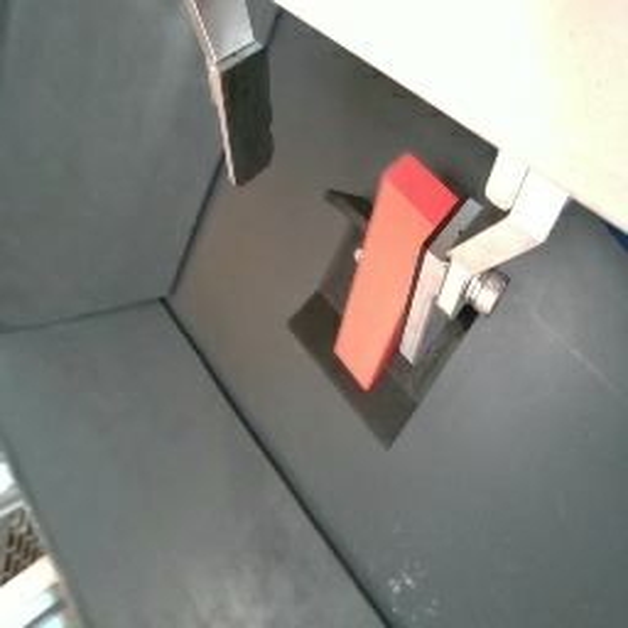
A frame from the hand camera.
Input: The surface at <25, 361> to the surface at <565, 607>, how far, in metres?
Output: Around 0.564 m, point to point.
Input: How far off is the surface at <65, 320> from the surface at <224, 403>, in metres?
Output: approx 0.221 m
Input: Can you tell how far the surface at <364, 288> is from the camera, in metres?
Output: Its depth is about 0.268 m.
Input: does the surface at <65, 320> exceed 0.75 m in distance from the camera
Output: no
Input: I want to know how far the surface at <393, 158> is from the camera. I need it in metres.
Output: Its depth is about 0.322 m.
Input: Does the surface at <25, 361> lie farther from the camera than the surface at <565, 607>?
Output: yes
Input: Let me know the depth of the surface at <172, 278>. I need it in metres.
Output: The camera is 0.458 m from the surface at <172, 278>.
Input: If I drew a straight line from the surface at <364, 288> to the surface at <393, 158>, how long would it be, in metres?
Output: About 0.106 m, straight-line.
